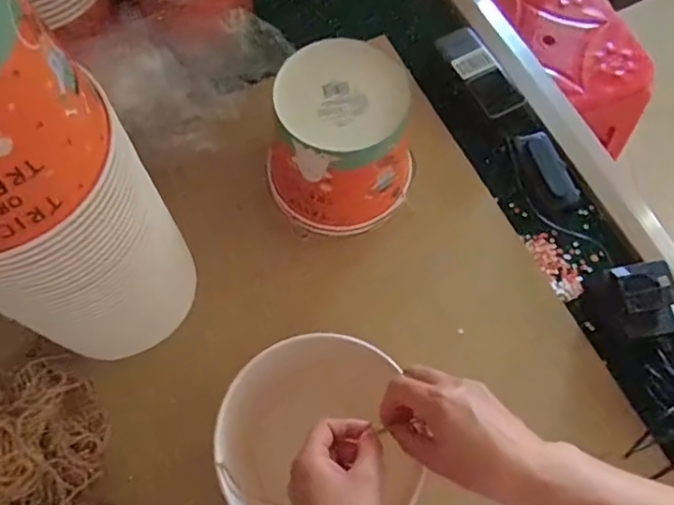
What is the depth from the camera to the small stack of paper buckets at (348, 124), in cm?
60.7
